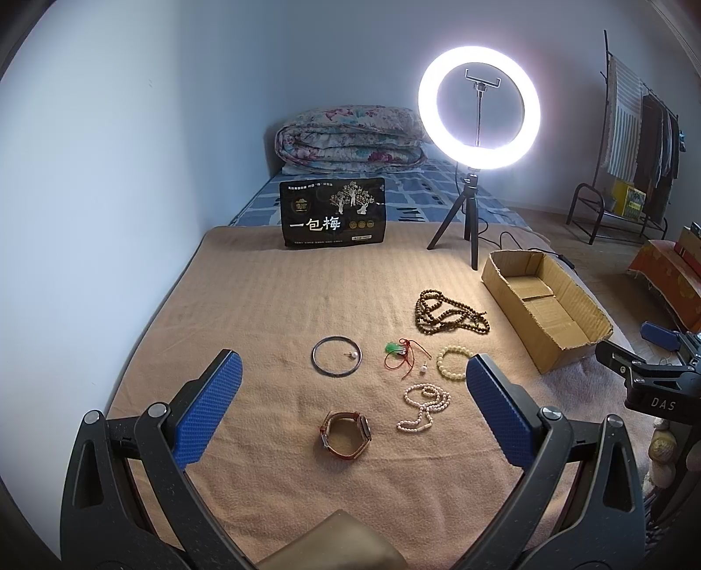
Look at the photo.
the spot at (417, 163) depth value: 1.21 m
the spot at (209, 413) depth: 0.08 m
farther from viewpoint the spot at (558, 215) vs the spot at (320, 102): the spot at (558, 215)
closer to viewer the spot at (365, 127) vs the spot at (576, 221): the spot at (365, 127)
